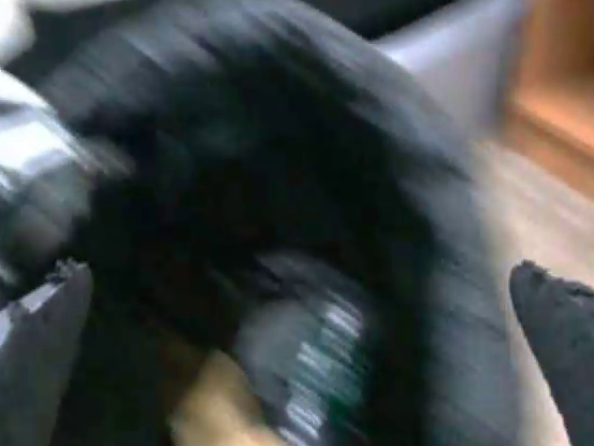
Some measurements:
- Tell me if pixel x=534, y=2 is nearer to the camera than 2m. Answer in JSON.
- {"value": true}
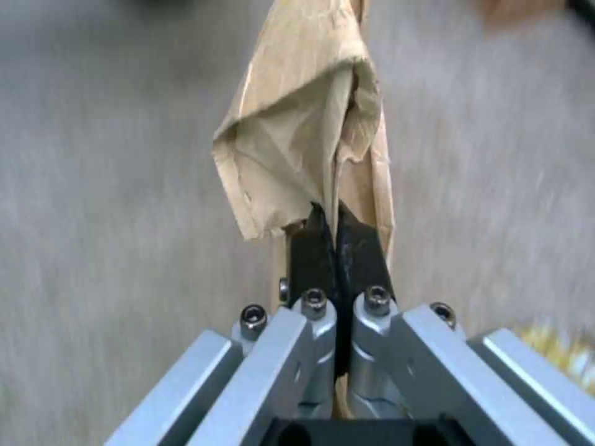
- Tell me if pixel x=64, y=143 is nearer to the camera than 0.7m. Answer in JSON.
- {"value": true}
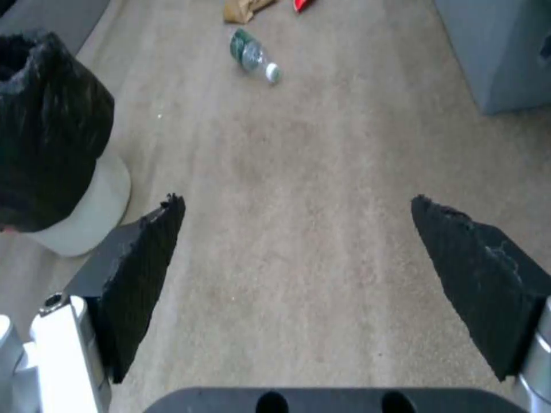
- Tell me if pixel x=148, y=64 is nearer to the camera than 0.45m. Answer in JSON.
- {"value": false}
